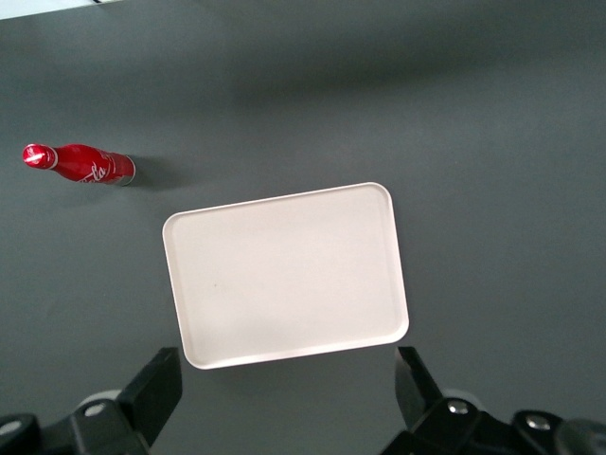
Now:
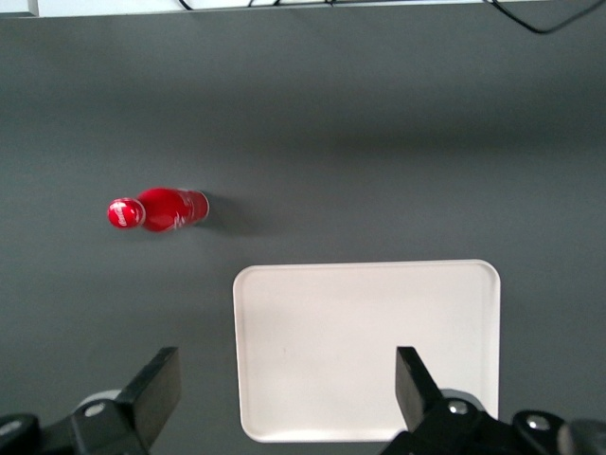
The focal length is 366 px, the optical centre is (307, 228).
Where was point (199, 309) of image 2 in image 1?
[137, 258]
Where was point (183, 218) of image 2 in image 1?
[102, 169]
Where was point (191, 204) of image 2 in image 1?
[111, 159]
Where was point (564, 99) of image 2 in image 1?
[423, 36]
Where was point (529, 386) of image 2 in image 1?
[434, 290]
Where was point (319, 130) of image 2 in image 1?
[219, 89]
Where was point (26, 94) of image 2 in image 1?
out of view
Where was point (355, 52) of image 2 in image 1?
[241, 20]
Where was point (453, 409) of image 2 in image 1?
on the gripper
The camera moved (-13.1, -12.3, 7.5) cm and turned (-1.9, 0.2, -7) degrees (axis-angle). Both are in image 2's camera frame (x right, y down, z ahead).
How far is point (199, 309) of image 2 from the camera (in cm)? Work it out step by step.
Match in image 1: (137, 258)
Lens distortion: small
With the camera's turn undone = (137, 258) rotated by (1.9, -0.2, 7) degrees = (134, 225)
Shift in y = 225 - 309 = -84 px
Pixels from centre = 225 - 228 = -3 px
Depth = (focal length * move down - pixels from centre * move ahead) / shift = (366 * (-12.3) - (-3) * 7.5) / (-84) = (-4501.8 - (-22.5)) / (-84) = -4479.3 / (-84) = 53.3 cm
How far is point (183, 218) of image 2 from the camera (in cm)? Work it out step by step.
Match in image 1: (102, 169)
Lens distortion: small
With the camera's turn undone = (102, 169) rotated by (1.9, -0.2, 7) degrees = (108, 131)
Shift in y = 131 - 218 = -87 px
Pixels from centre = 131 - 228 = -97 px
Depth = (focal length * move down - pixels from centre * move ahead) / shift = (366 * (-12.3) - (-97) * 7.5) / (-87) = (-4501.8 - (-727.5)) / (-87) = -3774.3 / (-87) = 43.4 cm
